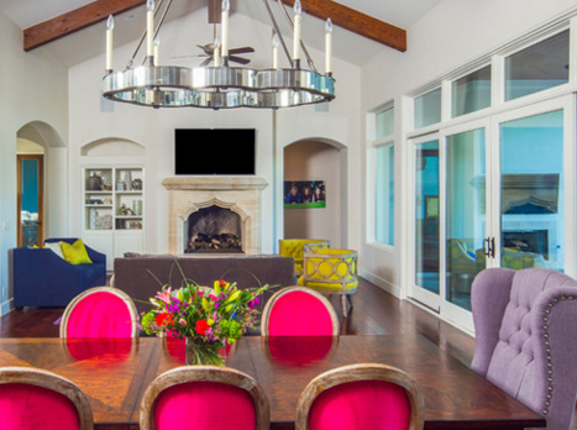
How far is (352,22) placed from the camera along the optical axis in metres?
7.56

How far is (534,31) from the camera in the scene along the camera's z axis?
15.0ft

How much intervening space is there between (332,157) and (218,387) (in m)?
9.60

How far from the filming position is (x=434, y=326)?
20.5 feet

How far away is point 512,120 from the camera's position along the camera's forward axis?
5.16 meters

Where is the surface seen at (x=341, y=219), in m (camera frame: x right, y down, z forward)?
(0.89, 0.06, 10.31)

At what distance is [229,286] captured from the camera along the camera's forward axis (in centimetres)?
227

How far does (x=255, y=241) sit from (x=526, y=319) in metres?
7.06

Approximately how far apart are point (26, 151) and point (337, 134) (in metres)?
5.93

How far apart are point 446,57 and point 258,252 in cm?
424

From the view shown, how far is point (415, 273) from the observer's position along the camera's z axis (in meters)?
7.73

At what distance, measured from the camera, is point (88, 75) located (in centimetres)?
916

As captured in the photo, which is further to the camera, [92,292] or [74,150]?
[74,150]

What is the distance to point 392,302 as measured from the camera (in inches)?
298

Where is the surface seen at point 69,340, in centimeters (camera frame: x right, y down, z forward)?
(-102, 59, 268)

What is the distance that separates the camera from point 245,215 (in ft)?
30.1

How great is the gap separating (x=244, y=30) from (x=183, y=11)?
1.05 meters

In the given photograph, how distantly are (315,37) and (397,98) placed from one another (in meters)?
1.98

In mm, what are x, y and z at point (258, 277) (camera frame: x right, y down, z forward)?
(-288, 579, 5543)

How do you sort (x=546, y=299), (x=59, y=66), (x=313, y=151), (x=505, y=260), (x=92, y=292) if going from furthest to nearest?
1. (x=313, y=151)
2. (x=59, y=66)
3. (x=505, y=260)
4. (x=92, y=292)
5. (x=546, y=299)

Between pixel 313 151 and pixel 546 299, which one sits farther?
pixel 313 151

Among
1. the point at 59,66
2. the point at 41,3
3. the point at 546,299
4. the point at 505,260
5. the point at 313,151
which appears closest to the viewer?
the point at 546,299
